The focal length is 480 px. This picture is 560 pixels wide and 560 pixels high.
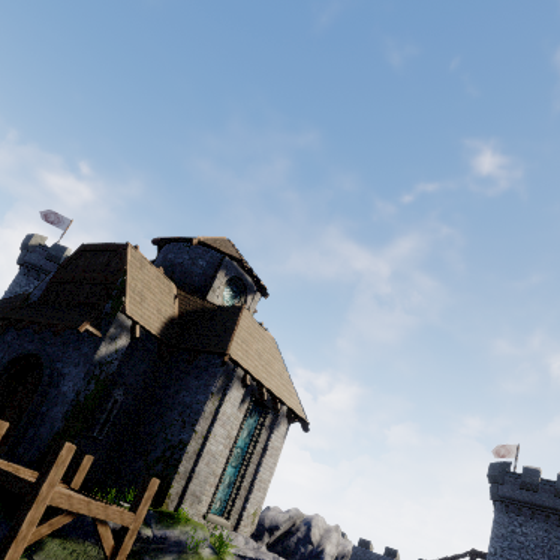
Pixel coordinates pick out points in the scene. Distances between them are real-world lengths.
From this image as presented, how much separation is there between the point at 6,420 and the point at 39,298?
508 centimetres

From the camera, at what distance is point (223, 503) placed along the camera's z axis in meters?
18.0

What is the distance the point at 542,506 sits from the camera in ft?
118

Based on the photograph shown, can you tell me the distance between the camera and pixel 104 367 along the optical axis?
16750 mm

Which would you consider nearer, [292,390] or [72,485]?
[72,485]

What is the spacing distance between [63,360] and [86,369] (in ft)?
5.03

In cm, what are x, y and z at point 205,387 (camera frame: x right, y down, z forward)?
(-274, 410, 1741)

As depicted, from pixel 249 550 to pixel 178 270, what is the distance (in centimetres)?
1270

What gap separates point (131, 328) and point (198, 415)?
403 cm

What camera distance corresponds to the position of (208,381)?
17.5m

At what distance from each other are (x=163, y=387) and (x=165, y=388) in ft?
0.40

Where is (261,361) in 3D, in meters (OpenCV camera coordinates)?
(-0.79, 3.61, 19.97)

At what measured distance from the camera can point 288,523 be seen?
20.1m

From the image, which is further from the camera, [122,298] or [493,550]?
[493,550]

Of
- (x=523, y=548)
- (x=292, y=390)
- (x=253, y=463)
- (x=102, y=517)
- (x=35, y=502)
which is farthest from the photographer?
(x=523, y=548)

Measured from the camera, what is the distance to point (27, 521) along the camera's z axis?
391 inches

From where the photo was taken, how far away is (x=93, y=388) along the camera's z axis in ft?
53.7

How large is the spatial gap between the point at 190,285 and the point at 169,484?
9640 millimetres

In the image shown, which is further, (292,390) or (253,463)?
(292,390)

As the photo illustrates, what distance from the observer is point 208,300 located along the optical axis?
2248 centimetres

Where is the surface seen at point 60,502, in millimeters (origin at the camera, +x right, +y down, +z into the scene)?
(-5040, 5174, 10562)

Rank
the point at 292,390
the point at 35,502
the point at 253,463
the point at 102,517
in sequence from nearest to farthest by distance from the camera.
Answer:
the point at 35,502, the point at 102,517, the point at 253,463, the point at 292,390

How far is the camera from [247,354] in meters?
18.9
